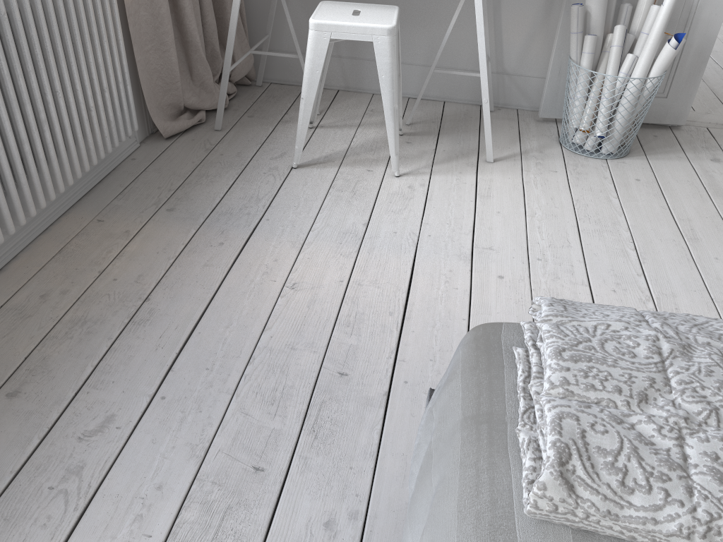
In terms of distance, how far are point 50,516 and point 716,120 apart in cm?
313

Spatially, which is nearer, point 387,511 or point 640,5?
point 387,511

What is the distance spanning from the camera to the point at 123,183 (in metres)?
2.22

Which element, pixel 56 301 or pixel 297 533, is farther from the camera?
pixel 56 301

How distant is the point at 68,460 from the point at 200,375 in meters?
0.33

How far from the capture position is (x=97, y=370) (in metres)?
1.47

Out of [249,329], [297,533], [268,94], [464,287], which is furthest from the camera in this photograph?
[268,94]

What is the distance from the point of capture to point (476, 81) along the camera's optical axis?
296cm

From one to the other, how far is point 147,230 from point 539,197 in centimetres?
136

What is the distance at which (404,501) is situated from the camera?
48.3 inches

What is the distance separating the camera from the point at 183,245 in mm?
1913

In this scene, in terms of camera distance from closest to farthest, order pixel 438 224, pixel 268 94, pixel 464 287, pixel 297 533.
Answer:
pixel 297 533 → pixel 464 287 → pixel 438 224 → pixel 268 94

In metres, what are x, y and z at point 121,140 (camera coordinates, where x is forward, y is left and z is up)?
(2.16, 0.83, 0.44)

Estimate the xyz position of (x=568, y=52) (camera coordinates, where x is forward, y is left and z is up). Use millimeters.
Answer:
(2675, -885, 924)

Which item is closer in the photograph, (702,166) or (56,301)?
(56,301)

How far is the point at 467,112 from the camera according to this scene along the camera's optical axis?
292cm

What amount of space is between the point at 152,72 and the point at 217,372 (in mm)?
1431

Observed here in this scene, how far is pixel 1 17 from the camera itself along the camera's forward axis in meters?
1.52

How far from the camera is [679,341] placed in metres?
0.75

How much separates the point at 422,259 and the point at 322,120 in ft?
3.67

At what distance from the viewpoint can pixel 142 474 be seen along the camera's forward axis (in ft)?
4.09

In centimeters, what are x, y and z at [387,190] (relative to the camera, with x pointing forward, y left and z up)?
(227, -10, 28)

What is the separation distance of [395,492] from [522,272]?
880 mm
